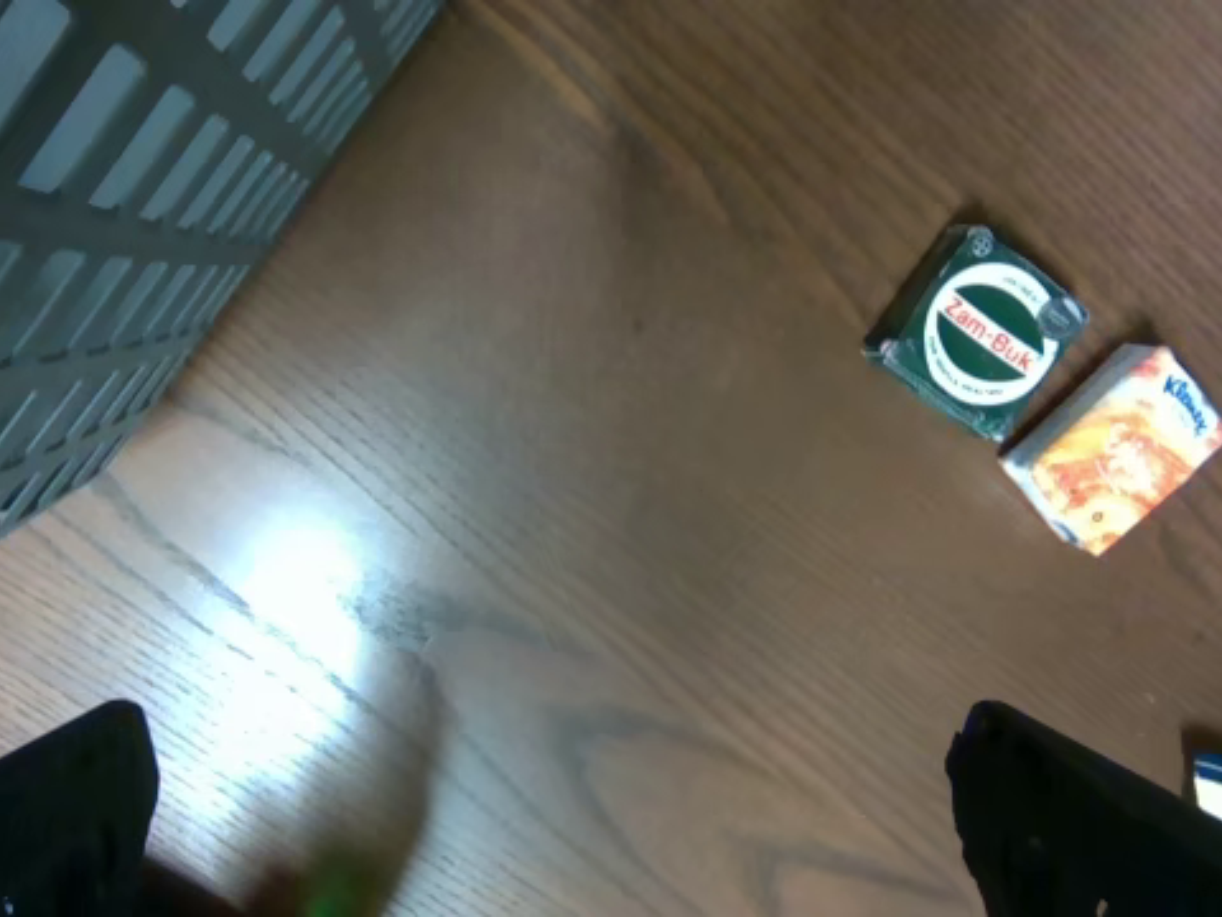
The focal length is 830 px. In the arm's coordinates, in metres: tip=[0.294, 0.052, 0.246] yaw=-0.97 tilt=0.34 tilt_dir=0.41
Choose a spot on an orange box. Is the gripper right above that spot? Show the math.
Orange box: at (1126, 441)
Where the gripper would land: (502, 465)
Offset right in the image ≈ 0.250 m
Offset up in the image ≈ 0.015 m
Image right, in the arm's axes = (cos(yaw), sin(yaw)) = (cos(-0.97), sin(-0.97)) = (0.565, -0.825)
Image up, in the arm's axes = (-sin(yaw), cos(yaw)) = (0.825, 0.565)
Move = offset right · image right + offset up · image up = 0.250 · (0.565, -0.825) + 0.015 · (0.825, 0.565) = (0.154, -0.198) m
New position = tip + move = (0.294, 0.052) + (0.154, -0.198) = (0.448, -0.146) m
Distance to move = √(0.154² + (-0.198)²) = 0.251 m
Lined up (within 0.02 m)? 0.251 ≥ 0.02, so no
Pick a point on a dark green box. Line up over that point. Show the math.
Dark green box: at (973, 334)
Where the gripper would land: (502, 465)
Offset right in the image ≈ 0.187 m
Offset up in the image ≈ 0.056 m
Image right, in the arm's axes = (cos(yaw), sin(yaw)) = (cos(-0.97), sin(-0.97)) = (0.565, -0.825)
Image up, in the arm's axes = (-sin(yaw), cos(yaw)) = (0.825, 0.565)
Move = offset right · image right + offset up · image up = 0.187 · (0.565, -0.825) + 0.056 · (0.825, 0.565) = (0.152, -0.123) m
New position = tip + move = (0.294, 0.052) + (0.152, -0.123) = (0.446, -0.071) m
Distance to move = √(0.152² + (-0.123)²) = 0.196 m
Lined up before the move (within 0.02 m)? 0.196 ≥ 0.02, so no
